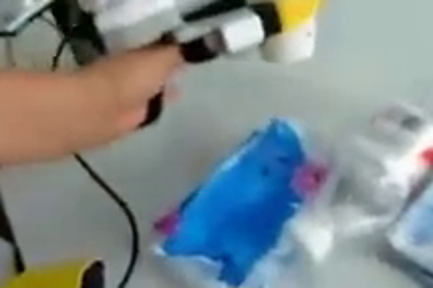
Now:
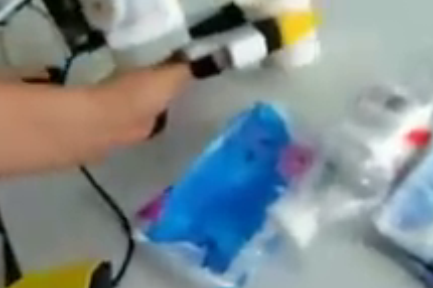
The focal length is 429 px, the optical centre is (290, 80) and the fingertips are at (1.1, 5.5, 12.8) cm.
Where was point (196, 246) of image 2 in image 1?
[212, 260]
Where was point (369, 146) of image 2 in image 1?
[384, 163]
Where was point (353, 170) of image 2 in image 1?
[367, 186]
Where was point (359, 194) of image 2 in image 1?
[373, 211]
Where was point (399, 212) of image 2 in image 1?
[413, 228]
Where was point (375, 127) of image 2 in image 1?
[391, 145]
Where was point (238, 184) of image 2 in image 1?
[254, 199]
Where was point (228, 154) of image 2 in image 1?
[244, 170]
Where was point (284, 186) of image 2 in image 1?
[299, 202]
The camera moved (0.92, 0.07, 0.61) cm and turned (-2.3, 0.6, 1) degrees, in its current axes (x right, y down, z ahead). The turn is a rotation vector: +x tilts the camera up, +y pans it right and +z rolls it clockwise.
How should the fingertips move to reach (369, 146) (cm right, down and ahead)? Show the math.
Match in image 1: (384, 163)
Lens distortion: too large to triangulate
Depth ≈ 25.1 cm
Right of the camera = (x − centre x) × depth ÷ focal length = (369 − 290) × 25.1 ÷ 429 = 4.6 cm
Down from the camera = (y − centre y) × depth ÷ focal length = (146 − 80) × 25.1 ÷ 429 = 3.9 cm
From the fingertips = (right, down, depth) − fingertips = (4.6, 3.9, 25.1) − (1.1, 5.5, 12.8) = (3.5, -1.6, 12.3) cm
If I closed now, would that point be between the fingertips? no
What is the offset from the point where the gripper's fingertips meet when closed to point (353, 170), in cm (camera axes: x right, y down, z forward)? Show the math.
Match in image 1: (367, 186)
Lens distortion: too large to triangulate
Depth ≈ 25.2 cm
Right of the camera ≈ 3.8 cm
Down from the camera ≈ 5.4 cm
From the fingertips = (right, down, depth) − fingertips = (3.8, 5.4, 25.2) − (1.1, 5.5, 12.8) = (2.7, -0.1, 12.4) cm
If I closed now, would that point be between the fingertips? no
